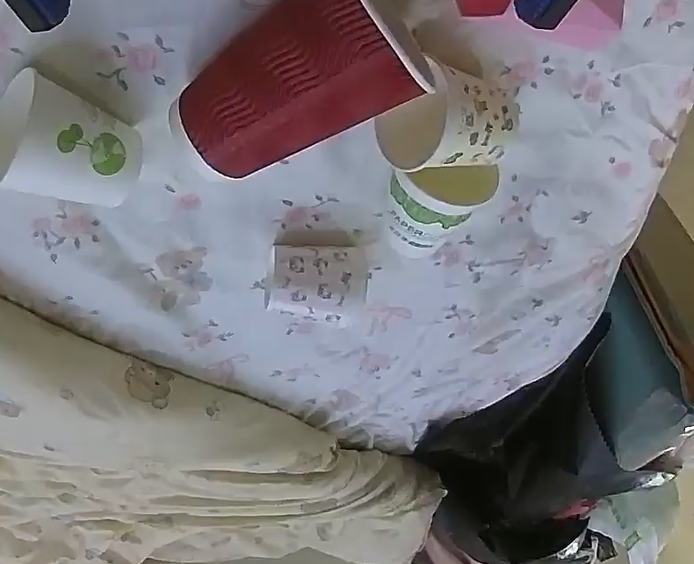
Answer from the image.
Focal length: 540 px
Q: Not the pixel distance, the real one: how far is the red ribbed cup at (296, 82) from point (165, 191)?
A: 168 mm
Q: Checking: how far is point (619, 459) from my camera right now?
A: 656 mm
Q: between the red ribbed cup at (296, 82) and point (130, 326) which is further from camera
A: point (130, 326)
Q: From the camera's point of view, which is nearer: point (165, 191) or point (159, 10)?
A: point (159, 10)
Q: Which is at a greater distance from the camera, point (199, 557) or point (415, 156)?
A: point (199, 557)
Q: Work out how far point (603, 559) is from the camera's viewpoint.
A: 1299 mm
